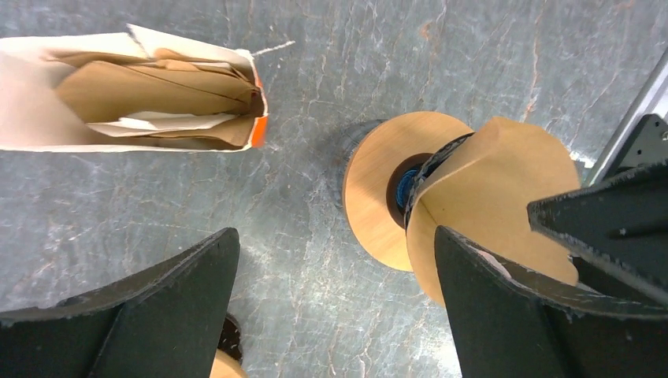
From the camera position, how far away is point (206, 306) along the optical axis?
0.110 metres

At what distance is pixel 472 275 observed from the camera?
0.105 meters

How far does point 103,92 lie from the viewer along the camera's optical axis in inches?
8.80

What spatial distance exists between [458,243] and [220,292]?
0.086 meters

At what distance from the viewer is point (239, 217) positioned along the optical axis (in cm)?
33.3

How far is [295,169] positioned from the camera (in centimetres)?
33.7

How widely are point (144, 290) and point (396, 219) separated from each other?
19.2cm

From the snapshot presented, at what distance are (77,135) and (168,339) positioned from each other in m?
0.187

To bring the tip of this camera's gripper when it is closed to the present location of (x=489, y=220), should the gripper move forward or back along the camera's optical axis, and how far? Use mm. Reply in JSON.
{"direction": "forward", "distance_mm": 40}

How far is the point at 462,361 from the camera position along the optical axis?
11.5cm

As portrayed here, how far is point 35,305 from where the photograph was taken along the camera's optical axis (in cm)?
30.6

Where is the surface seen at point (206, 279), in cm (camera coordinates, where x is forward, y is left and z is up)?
(11.0, 4.3, -2.9)

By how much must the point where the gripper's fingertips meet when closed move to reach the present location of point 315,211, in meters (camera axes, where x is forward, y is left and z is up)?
(0.198, 0.022, -0.003)

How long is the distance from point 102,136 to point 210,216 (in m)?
0.128

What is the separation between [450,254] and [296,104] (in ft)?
0.805

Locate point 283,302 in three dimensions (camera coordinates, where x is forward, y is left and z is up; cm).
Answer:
(35.3, 5.8, -11.6)

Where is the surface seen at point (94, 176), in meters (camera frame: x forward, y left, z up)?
(0.302, 0.219, 0.013)

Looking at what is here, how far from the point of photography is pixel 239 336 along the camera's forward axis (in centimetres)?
34.7

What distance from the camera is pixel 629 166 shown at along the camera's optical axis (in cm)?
41.0

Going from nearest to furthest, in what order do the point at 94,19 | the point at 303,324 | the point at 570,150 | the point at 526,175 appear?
1. the point at 526,175
2. the point at 94,19
3. the point at 303,324
4. the point at 570,150

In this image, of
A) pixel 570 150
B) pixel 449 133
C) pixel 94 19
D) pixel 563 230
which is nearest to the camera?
pixel 563 230

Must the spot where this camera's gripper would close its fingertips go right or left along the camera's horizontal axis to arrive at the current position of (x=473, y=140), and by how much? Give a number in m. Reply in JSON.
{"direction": "right", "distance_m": 0.072}

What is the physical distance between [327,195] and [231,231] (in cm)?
21.3

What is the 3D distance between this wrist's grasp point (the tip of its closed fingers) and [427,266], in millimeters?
67

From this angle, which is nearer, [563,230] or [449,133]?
[563,230]

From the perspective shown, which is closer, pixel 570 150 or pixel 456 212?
pixel 456 212

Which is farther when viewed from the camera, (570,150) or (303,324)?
(570,150)
